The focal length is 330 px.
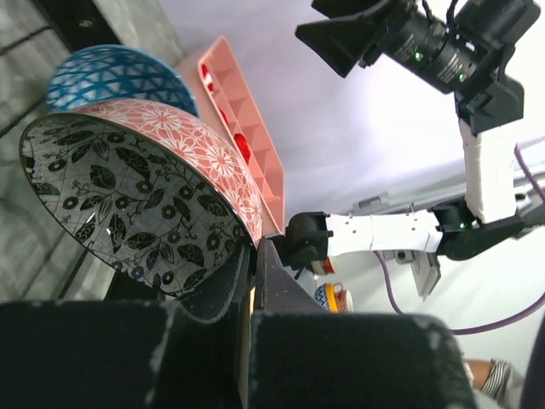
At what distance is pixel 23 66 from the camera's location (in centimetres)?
26.9

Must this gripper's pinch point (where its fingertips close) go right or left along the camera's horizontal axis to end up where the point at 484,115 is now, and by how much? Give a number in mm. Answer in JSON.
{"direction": "right", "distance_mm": 275}

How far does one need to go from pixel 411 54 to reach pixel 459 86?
0.075m

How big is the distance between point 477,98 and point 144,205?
410mm

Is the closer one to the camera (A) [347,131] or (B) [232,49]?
(B) [232,49]

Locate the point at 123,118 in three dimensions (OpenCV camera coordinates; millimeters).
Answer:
(-51, -30, 114)

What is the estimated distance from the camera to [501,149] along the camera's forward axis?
0.452 m

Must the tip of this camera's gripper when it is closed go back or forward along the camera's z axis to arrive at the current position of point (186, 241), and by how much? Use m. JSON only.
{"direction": "forward", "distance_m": 0.045}

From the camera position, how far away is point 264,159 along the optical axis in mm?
710

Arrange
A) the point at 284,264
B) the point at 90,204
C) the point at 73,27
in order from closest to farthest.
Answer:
the point at 90,204 → the point at 73,27 → the point at 284,264

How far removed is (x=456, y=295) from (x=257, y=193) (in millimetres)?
1488

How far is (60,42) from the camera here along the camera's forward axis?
12.43 inches

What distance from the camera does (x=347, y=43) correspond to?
0.371m

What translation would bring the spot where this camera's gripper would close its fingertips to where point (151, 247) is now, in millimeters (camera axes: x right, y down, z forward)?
(-65, 6, 46)

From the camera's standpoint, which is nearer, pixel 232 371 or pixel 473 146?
pixel 232 371

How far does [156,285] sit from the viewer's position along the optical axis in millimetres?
190

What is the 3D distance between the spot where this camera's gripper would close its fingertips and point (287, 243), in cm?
44.2

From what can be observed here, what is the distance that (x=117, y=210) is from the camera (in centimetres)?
19.2

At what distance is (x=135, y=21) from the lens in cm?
47.2

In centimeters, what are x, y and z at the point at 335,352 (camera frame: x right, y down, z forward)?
(0.6, 1.4, 3.1)

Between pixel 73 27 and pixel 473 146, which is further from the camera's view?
pixel 473 146

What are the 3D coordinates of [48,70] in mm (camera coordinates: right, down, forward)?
(-198, -121, 292)

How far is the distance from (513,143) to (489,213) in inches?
4.76

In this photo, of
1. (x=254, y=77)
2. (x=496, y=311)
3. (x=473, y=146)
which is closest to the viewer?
(x=473, y=146)

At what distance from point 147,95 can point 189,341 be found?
0.908 feet

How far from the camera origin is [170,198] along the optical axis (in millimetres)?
193

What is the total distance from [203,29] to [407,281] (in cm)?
114.1
